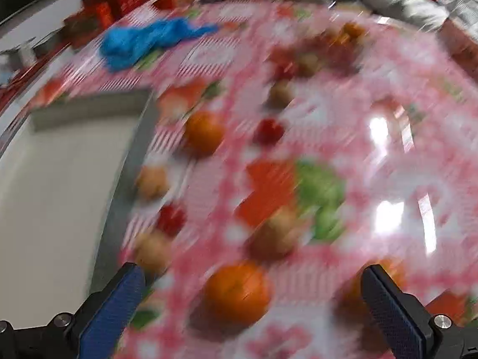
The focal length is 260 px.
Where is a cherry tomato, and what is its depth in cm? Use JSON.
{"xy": [172, 217], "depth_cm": 17.6}
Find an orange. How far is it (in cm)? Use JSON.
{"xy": [238, 292], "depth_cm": 13.4}
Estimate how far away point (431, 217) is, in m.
0.183
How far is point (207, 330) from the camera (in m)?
0.146
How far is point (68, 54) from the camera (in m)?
1.355
